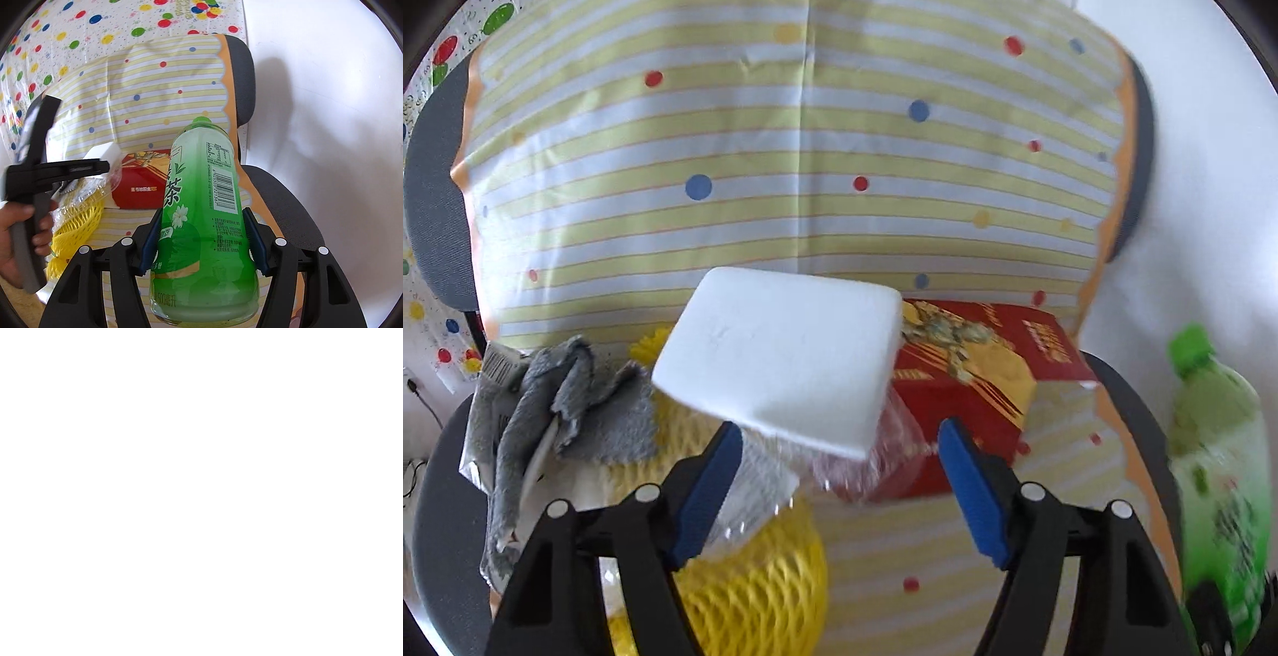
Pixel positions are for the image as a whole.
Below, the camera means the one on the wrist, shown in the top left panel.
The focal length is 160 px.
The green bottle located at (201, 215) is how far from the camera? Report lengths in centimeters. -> Depth: 9.0 cm.
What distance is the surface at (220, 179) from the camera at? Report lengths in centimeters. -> It's 11.2 cm away.
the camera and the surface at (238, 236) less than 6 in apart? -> Yep
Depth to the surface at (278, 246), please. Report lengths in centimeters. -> 6.9 cm from the camera.
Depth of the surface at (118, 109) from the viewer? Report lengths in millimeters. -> It's roughly 291 mm from the lens.
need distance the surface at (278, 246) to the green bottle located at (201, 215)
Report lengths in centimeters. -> ~4.8 cm
